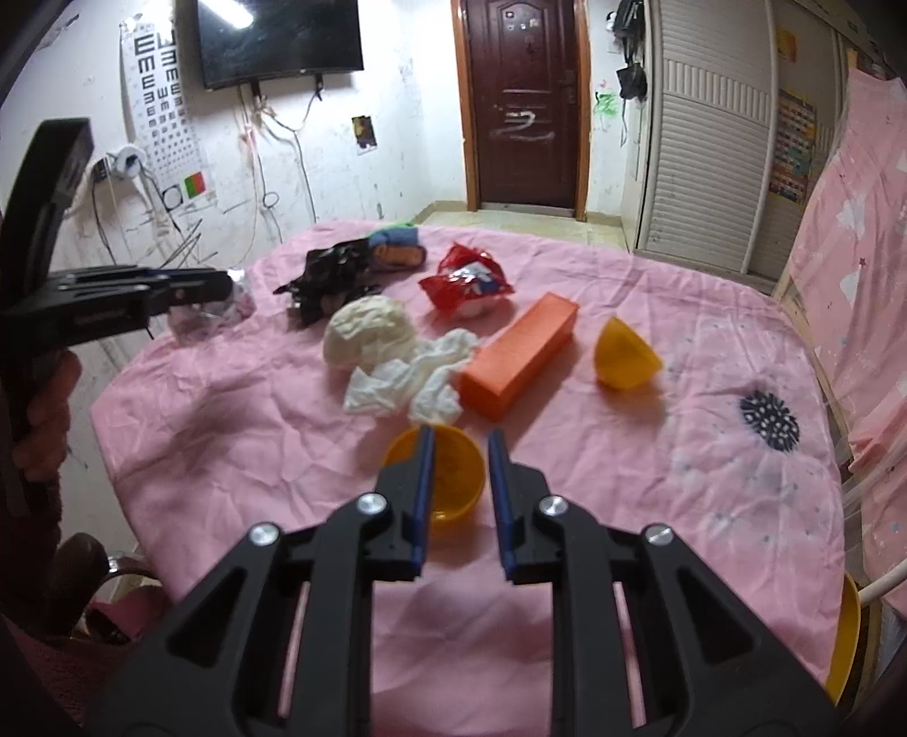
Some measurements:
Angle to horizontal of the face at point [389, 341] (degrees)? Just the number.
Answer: 43
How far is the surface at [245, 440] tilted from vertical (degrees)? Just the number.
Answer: 90
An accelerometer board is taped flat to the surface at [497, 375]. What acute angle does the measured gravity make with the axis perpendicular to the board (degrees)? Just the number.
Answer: 4
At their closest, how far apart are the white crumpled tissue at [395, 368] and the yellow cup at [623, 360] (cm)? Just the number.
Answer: 7
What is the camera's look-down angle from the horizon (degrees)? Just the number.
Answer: 44
